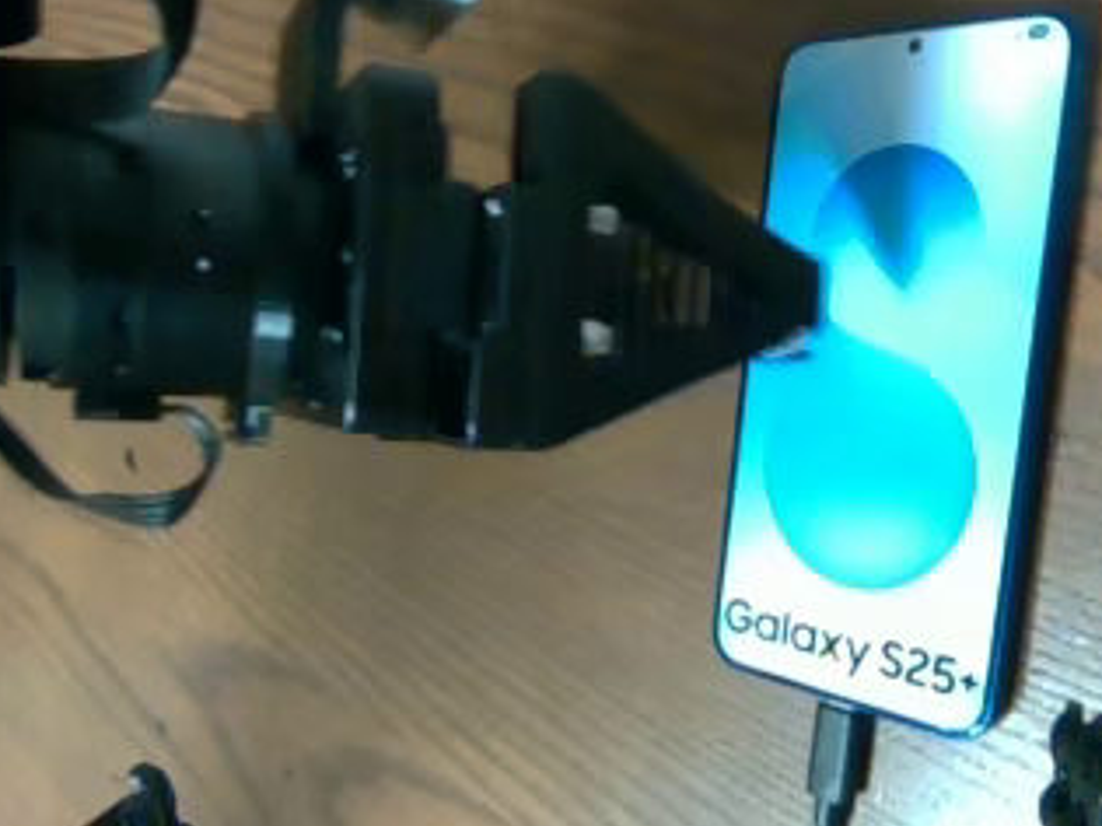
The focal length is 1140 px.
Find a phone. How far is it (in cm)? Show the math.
Location: (932, 117)
Opposite edges: (864, 705), (944, 27)
Span in the image = sqrt((944 - 864)**2 + (705 - 27)**2) = 683 px
Physical span ~ 15.3 cm
Distance = focal length * physical span / span in the image = 1140 * 15.3 / 683 = 25.5 cm
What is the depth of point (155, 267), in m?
0.195
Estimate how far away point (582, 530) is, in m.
0.332
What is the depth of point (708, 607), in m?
0.302
